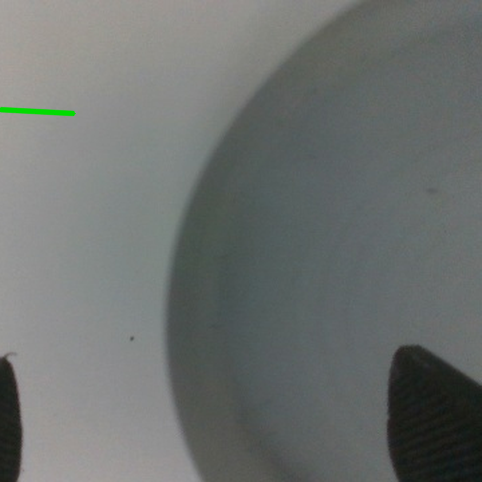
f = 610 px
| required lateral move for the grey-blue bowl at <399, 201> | right |
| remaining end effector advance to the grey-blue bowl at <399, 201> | 5.7 cm |
